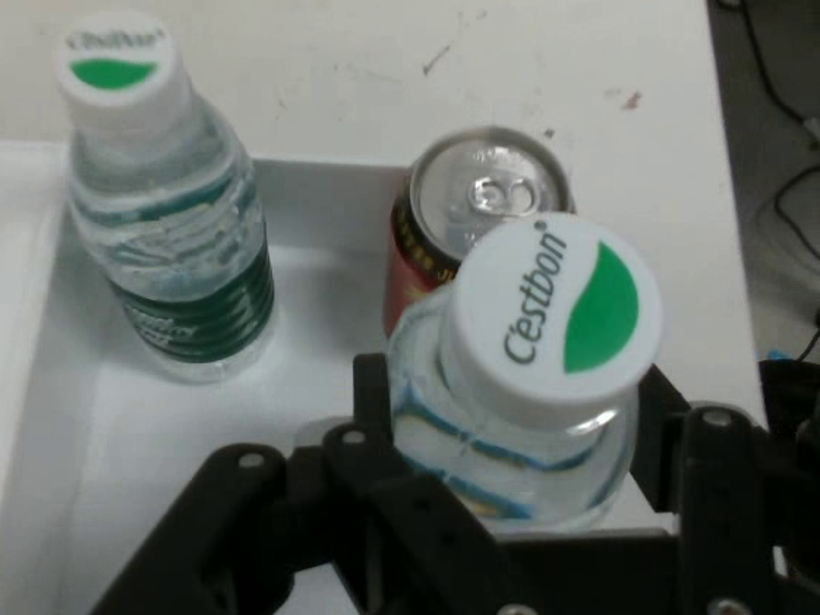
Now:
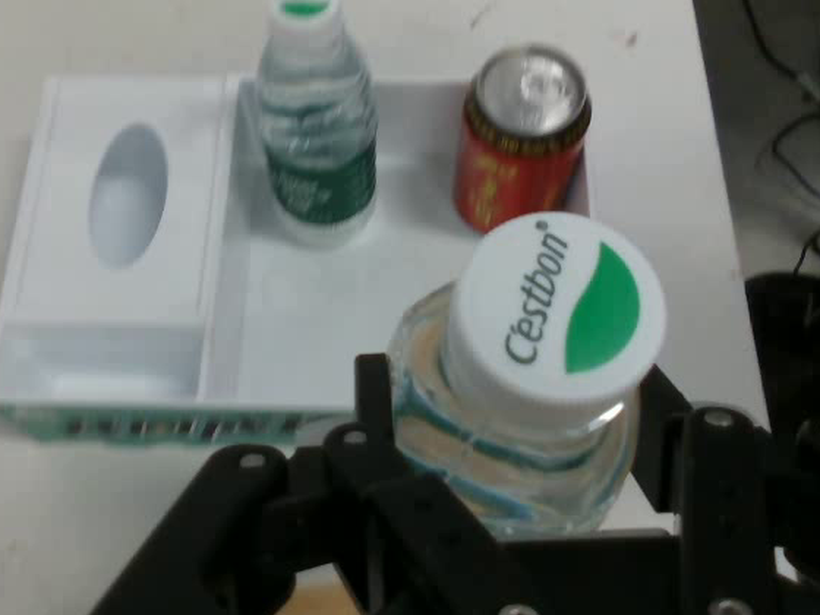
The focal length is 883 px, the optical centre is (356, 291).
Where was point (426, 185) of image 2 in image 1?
[352, 292]
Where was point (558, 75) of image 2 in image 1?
[529, 175]
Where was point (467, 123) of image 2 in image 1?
[396, 239]
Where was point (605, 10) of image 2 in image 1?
[599, 62]
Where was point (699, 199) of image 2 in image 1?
[717, 328]
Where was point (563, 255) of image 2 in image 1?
moved
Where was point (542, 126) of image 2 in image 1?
hidden
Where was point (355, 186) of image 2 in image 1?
[236, 314]
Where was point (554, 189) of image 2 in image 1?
hidden
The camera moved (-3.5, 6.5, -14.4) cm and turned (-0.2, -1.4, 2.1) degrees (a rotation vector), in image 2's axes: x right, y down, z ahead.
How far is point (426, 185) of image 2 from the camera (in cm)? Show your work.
Same point in image 1: (352, 292)
Lens distortion: small
Corrected for the turn = (352, 292) rotated by (0.2, 1.4, -2.1) degrees = (374, 289)
Shift in y = 289 - 185 = 104 px
Pixels from centre = 289 - 291 = -2 px
Depth = (focal length * move down - pixels from centre * move ahead) / shift = (883 * 6.5 - (-2) * (-14.4)) / 104 = (5739.5 - 28.8) / 104 = 5710.7 / 104 = 54.9 cm
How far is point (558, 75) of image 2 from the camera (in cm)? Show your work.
Same point in image 1: (529, 175)
Lens distortion: small
Corrected for the turn = (529, 175) rotated by (0.2, 1.4, -2.1) degrees = (547, 165)
Shift in y = 165 - 75 = 90 px
Pixels from centre = 165 - 291 = -126 px
Depth = (focal length * move down - pixels from centre * move ahead) / shift = (883 * 6.5 - (-126) * (-14.4)) / 90 = (5739.5 - 1814.4) / 90 = 3925.1 / 90 = 43.6 cm
